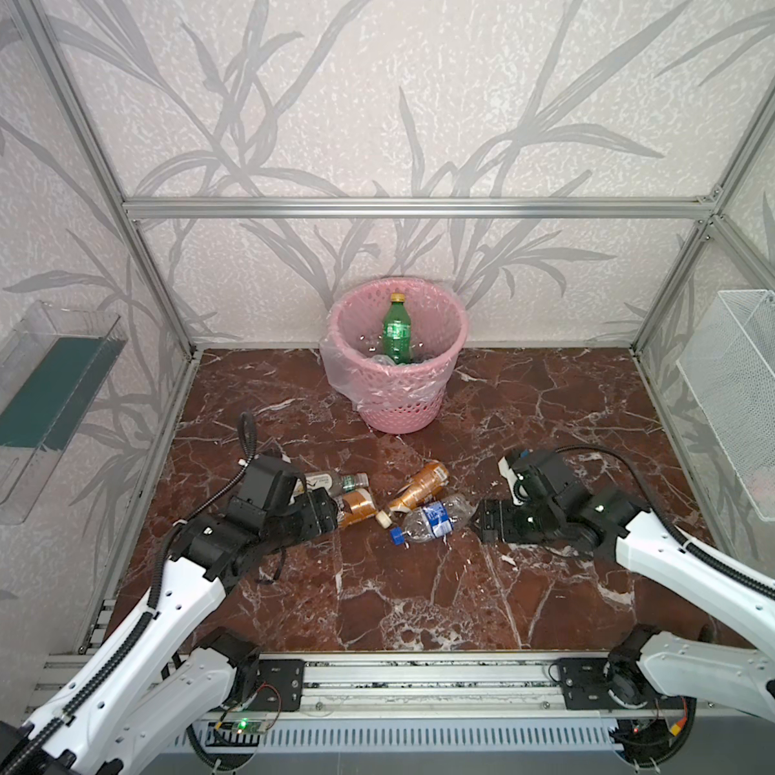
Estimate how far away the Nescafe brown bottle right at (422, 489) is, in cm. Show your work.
Real size ≈ 12.5 cm
Edge pixels: (398, 511), (446, 467)
Apparent size = √((446 − 398)² + (511 − 467)²) = 65 px
Focal length ≈ 480 px
Distance from the camera = focal length × real size ÷ apparent size = 480 × 12.5 ÷ 65 = 92.3 cm
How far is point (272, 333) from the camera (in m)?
1.262
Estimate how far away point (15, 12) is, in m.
0.708
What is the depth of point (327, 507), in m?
0.707
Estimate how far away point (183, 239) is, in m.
1.045
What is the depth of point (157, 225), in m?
1.017
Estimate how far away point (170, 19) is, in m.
0.748
